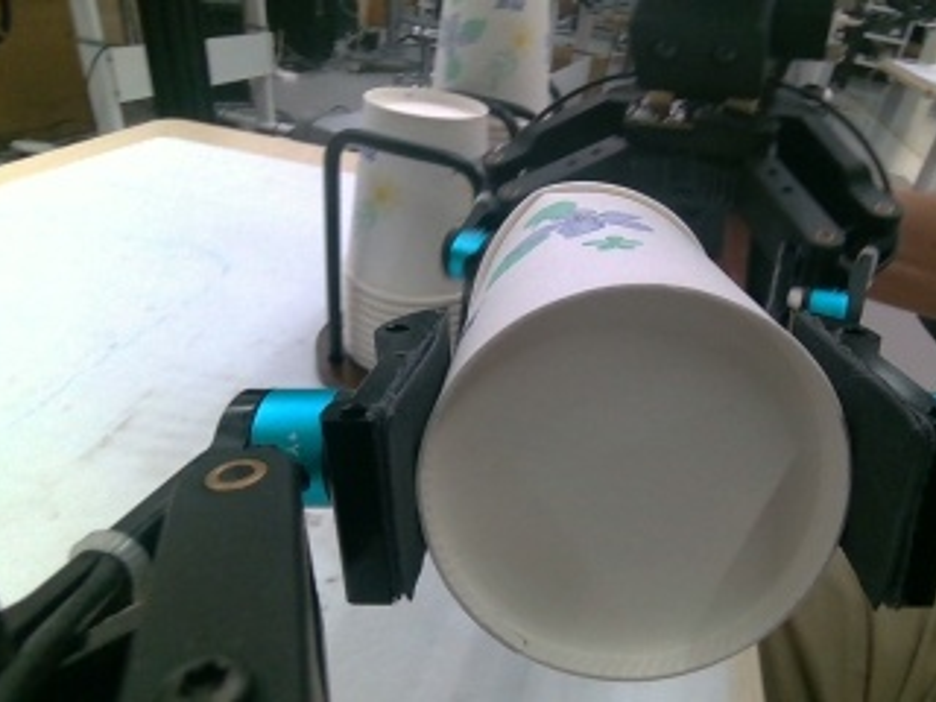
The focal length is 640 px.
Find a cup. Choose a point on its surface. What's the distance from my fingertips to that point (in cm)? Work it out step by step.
Where the fingertips would meet: at (616, 392), depth ≈ 11.4 cm
Cup: at (630, 484), depth ≈ 8.3 cm
Ahead = object depth − fingertip depth = 8.3 − 11.4 = -3.1 cm
Right of the fingertips ≈ -0.1 cm
Down from the fingertips ≈ 1.0 cm
Straight-line distance = √(ahead² + right² + down²) = √((-3.1)² + (-0.1)² + 1.0²) = 3.3 cm
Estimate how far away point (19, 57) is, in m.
1.990
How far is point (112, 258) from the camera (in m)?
0.388
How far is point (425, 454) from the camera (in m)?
0.081
